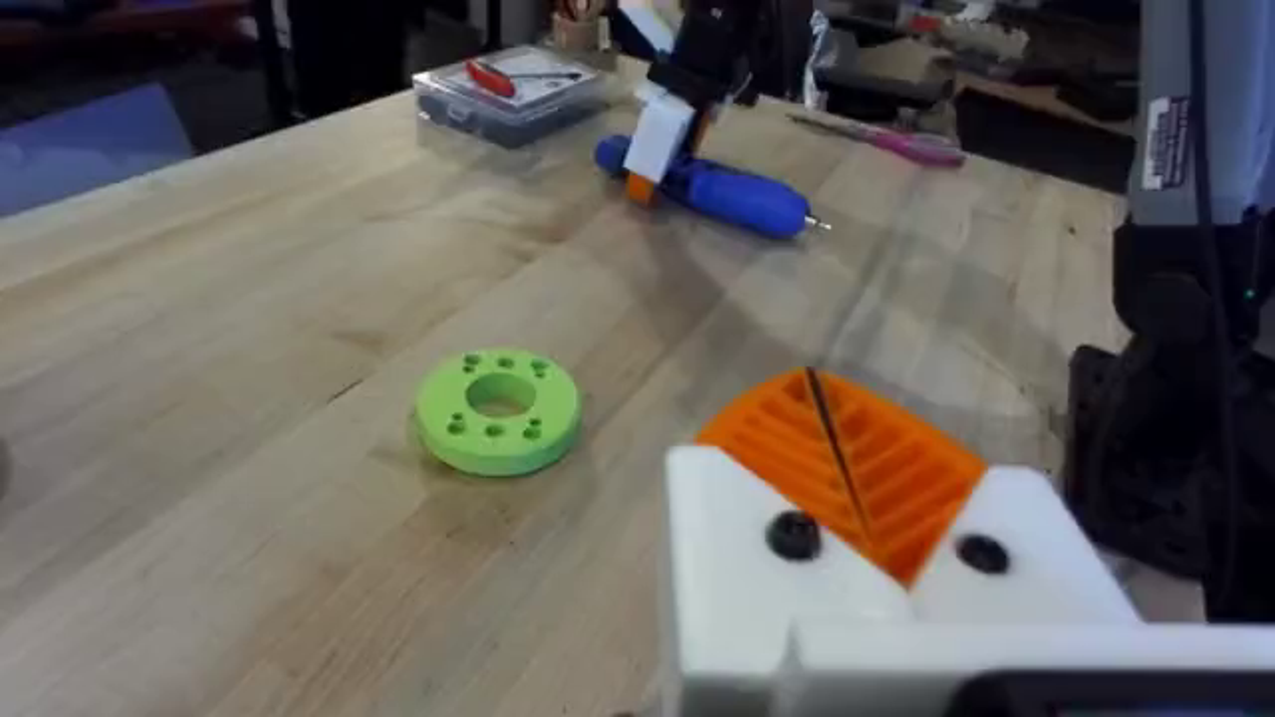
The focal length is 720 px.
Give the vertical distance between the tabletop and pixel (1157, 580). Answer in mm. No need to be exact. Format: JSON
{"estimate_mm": 0}
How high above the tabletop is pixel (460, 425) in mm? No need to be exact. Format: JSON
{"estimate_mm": 19}
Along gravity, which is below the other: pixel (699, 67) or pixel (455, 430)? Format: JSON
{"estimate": "pixel (455, 430)"}
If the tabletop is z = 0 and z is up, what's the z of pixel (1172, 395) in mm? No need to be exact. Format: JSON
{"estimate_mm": 73}
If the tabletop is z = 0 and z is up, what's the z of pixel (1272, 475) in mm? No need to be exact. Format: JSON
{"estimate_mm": 61}
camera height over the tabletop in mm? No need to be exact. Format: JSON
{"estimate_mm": 284}
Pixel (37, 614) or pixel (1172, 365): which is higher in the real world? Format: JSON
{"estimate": "pixel (1172, 365)"}
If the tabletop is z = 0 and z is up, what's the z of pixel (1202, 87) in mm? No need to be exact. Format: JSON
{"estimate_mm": 213}
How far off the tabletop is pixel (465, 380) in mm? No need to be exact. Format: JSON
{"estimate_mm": 20}
